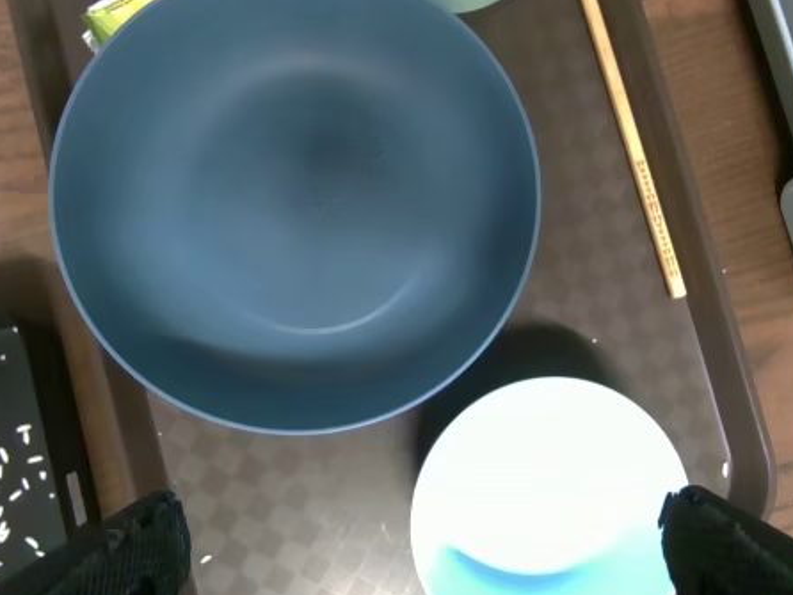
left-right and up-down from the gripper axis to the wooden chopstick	Right by 10.8cm, up by 1.5cm.
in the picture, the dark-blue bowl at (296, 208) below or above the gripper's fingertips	Above.
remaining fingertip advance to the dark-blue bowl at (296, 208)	20.7cm.
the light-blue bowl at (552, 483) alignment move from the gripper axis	Right by 6.4cm, down by 12.6cm.
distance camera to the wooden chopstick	29.6cm.
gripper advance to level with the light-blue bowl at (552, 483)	14.6cm.
